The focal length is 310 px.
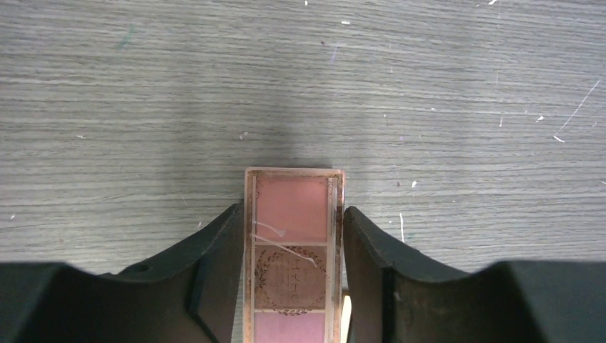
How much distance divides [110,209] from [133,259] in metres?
0.03

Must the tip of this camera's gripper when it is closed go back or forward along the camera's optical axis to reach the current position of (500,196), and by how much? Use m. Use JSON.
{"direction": "forward", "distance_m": 0.027}

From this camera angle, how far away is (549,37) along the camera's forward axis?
0.573 feet

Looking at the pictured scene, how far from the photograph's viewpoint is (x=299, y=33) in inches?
5.93

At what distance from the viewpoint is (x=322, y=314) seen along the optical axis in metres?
0.15

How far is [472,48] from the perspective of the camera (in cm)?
16.7

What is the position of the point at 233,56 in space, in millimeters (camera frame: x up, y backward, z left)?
(56, -146, 31)

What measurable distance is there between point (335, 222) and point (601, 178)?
17.2 centimetres

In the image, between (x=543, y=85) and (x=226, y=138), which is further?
(x=543, y=85)

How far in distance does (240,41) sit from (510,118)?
0.505 feet

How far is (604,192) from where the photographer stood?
18.9 cm

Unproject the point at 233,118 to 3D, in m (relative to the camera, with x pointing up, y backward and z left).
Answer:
(0.027, -0.148, 0.032)

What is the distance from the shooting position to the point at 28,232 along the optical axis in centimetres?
13.7

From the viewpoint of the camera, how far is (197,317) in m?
0.07

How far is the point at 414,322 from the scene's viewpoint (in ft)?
0.19

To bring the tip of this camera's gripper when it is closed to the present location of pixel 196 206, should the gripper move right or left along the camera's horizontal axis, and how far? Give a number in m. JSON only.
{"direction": "left", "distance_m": 0.046}

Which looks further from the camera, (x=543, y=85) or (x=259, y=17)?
(x=543, y=85)

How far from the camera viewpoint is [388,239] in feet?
0.33

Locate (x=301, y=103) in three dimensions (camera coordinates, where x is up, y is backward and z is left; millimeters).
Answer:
(35, -153, -1)

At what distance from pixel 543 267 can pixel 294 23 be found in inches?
5.75

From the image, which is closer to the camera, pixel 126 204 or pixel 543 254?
pixel 126 204

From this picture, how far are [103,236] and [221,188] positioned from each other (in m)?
0.06

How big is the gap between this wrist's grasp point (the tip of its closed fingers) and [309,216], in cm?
0.9

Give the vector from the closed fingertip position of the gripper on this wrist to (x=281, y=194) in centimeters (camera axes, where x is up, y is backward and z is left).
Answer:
(0.8, -0.4, 0.6)
